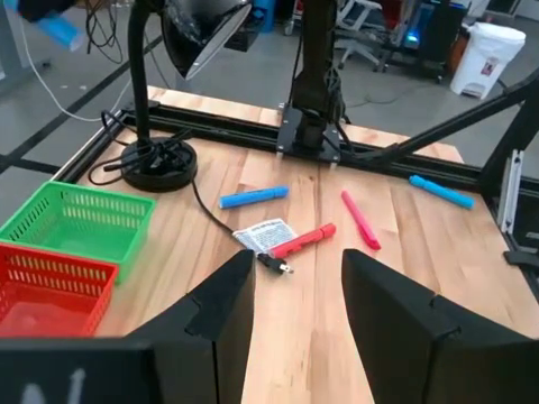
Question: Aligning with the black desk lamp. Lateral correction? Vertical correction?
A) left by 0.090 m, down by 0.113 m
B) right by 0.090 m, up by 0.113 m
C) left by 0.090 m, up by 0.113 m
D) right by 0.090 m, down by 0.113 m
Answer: C

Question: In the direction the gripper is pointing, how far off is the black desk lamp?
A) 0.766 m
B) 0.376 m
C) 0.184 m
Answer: B

